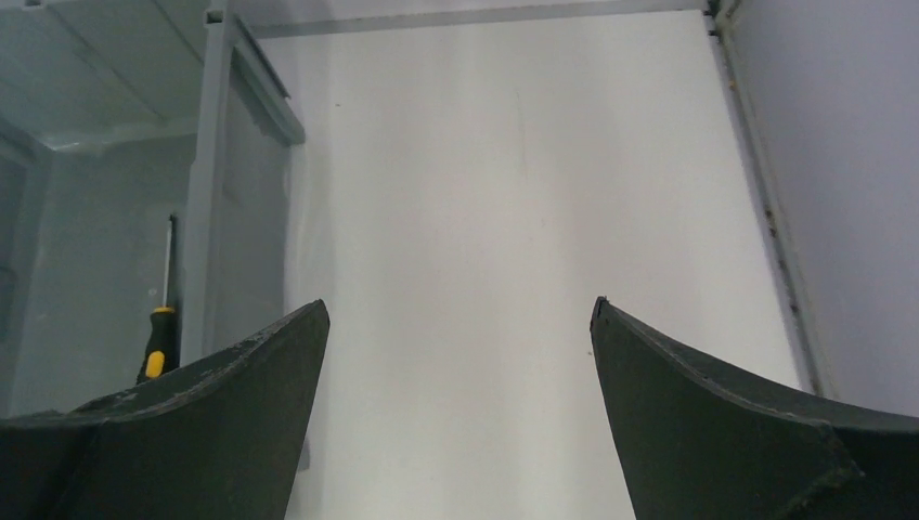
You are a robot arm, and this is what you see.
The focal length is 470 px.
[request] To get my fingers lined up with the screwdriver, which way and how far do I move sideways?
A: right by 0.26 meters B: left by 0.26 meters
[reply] B
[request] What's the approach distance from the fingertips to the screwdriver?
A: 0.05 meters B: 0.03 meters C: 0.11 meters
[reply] C
